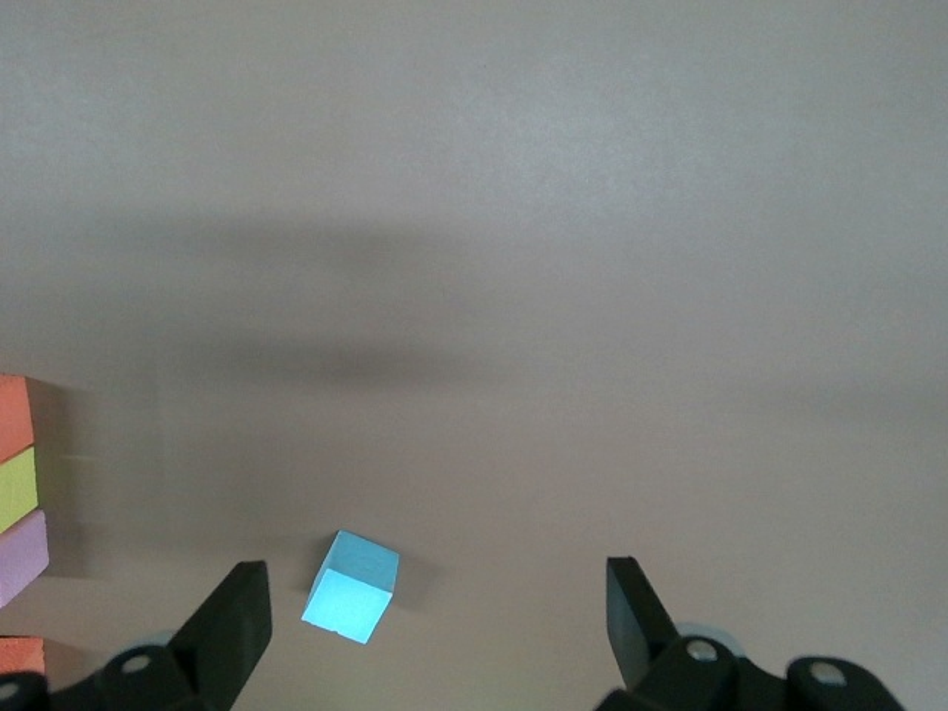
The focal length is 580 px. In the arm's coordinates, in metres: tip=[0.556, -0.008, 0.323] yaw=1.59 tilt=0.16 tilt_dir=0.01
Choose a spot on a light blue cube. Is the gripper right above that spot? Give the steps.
Light blue cube: at (350, 596)
Spot straight below the gripper: (460, 322)
Gap right in the image ≈ -0.096 m
Gap up in the image ≈ -0.225 m
Image right, in the arm's axes = (cos(yaw), sin(yaw)) = (cos(1.59), sin(1.59)) = (-0.019, 1.000)
Image up, in the arm's axes = (-sin(yaw), cos(yaw)) = (-1.000, -0.019)
Move = gap right × image right + gap up × image up = -0.096 × (-0.019, 1.000) + (-0.225) × (-1.000, -0.019) = (0.227, -0.092) m
Target = tip + move = (0.556, -0.008) + (0.227, -0.092) = (0.783, -0.100) m
Distance to move = √(0.227² + (-0.092)²) = 0.245 m
Lined up (within 0.02 m)? 0.245 ≥ 0.02, so no
